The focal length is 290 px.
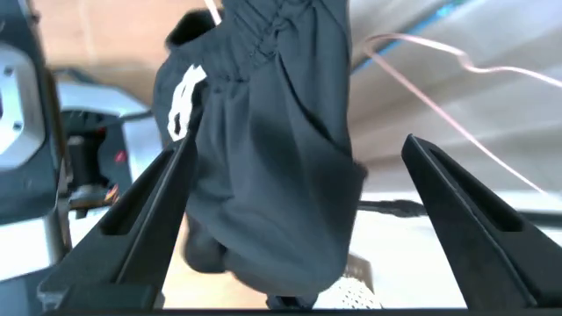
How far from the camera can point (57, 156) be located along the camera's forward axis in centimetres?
33.6

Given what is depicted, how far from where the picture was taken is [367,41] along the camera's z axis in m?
0.818

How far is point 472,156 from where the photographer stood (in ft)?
1.996

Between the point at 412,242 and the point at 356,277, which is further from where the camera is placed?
the point at 356,277

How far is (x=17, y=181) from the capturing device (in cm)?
31.7

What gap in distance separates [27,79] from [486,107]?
719 millimetres

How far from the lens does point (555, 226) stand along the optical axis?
29.5 cm

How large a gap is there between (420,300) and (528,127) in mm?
600

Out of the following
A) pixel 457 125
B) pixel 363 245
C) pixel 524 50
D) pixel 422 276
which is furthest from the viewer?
pixel 363 245

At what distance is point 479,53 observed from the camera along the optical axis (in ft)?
1.815

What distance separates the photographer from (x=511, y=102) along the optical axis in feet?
1.617

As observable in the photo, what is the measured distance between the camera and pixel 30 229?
306mm

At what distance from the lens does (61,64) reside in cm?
106.4

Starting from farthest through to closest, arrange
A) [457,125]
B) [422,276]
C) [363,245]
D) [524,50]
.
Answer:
[363,245], [422,276], [457,125], [524,50]

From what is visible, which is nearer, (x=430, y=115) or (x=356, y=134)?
(x=430, y=115)

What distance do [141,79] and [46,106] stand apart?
35.95 inches

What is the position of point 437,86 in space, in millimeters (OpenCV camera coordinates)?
(378, -172, 660)

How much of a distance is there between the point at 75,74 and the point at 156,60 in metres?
0.362

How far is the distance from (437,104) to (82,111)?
987 mm

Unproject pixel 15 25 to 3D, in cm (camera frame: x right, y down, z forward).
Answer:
(-30.7, -15.7, 33.0)

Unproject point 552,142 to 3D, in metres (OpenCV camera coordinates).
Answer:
(0.460, -0.028, 0.464)

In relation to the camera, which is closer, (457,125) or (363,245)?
(457,125)

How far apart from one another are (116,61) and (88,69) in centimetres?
10.6
